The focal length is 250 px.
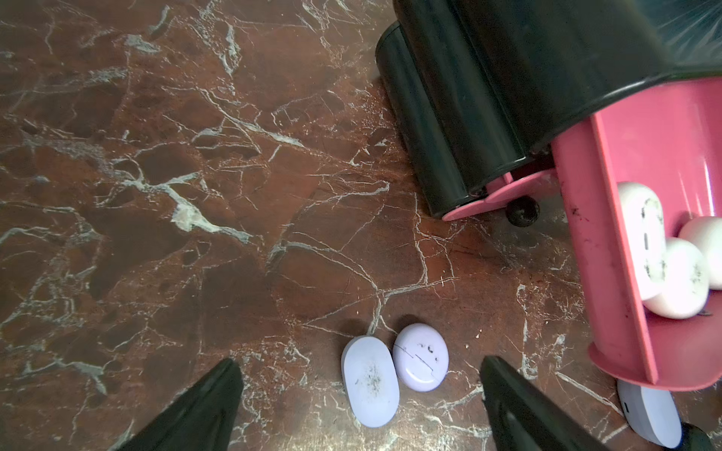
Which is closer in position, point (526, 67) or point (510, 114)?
point (526, 67)

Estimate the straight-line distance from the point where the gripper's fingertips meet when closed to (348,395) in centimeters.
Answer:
11.9

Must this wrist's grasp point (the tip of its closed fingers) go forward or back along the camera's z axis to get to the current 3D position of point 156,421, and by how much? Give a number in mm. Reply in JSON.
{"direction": "back", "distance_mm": 32}

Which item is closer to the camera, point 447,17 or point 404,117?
point 447,17

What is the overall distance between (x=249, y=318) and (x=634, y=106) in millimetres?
327

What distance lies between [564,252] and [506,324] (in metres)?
0.124

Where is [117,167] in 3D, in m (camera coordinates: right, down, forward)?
(-0.209, -0.046, 0.217)

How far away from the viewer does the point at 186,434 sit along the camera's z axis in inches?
2.61

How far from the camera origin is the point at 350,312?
0.229 m

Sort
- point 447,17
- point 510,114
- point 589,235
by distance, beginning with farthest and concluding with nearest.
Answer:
1. point 447,17
2. point 510,114
3. point 589,235

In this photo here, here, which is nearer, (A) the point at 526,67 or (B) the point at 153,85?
(A) the point at 526,67

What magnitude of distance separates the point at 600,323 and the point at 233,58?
378 mm

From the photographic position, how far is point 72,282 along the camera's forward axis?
0.189 meters

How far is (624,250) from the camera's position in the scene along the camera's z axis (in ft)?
0.412

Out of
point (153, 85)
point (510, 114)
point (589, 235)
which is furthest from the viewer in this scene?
point (153, 85)

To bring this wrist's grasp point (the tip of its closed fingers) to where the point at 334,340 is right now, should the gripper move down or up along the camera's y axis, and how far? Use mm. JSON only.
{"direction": "down", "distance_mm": 44}

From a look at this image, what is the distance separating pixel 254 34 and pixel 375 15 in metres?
0.165

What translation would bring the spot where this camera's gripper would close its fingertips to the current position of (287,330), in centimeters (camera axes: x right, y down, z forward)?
(-6.2, 3.3, 11.7)

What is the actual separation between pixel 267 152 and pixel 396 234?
0.151 meters

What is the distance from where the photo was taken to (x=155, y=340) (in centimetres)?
19.0

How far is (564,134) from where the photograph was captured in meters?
0.140

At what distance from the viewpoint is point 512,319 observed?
0.869 ft

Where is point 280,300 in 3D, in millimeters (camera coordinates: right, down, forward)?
(-69, 61, 218)

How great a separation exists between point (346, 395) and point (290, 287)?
0.092 m

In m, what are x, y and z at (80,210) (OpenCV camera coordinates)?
(-0.225, -0.010, 0.203)

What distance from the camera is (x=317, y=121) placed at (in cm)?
27.7

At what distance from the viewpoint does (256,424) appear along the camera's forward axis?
0.190 meters
